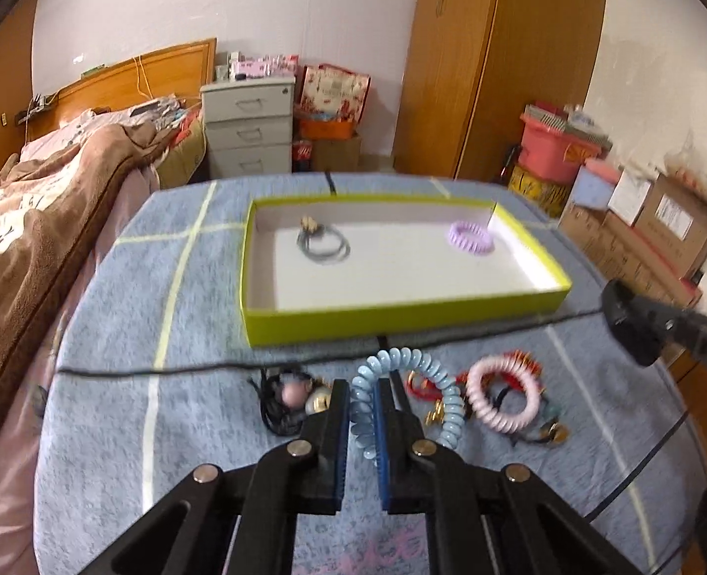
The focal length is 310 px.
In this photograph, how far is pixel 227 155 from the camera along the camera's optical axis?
1184 millimetres

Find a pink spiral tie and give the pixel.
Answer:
(500, 397)

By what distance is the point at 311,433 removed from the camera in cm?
8.4

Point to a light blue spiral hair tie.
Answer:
(413,365)

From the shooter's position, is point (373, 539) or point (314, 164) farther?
point (314, 164)

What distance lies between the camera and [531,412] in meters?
0.157

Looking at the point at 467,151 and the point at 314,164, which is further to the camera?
the point at 314,164

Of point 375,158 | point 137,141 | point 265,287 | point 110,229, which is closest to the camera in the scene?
point 265,287

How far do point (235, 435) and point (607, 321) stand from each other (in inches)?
8.99

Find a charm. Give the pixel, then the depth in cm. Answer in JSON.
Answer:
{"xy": [322, 245], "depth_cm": 27.8}

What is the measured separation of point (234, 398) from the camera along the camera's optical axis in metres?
0.161

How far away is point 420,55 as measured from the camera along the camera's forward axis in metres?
1.184

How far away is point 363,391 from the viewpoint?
0.129 metres

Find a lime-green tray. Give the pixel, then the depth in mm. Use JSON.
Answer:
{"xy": [403, 322], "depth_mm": 203}

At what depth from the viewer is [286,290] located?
9.13 inches

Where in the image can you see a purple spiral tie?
(470, 237)

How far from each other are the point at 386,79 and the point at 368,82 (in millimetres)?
207

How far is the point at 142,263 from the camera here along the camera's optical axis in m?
0.241

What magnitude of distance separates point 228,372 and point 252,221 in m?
0.146

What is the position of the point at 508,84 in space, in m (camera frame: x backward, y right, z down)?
(-0.816, 0.547, -0.747)

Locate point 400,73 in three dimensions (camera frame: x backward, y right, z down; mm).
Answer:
(-1439, 262, -1250)

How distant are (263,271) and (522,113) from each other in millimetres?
1166
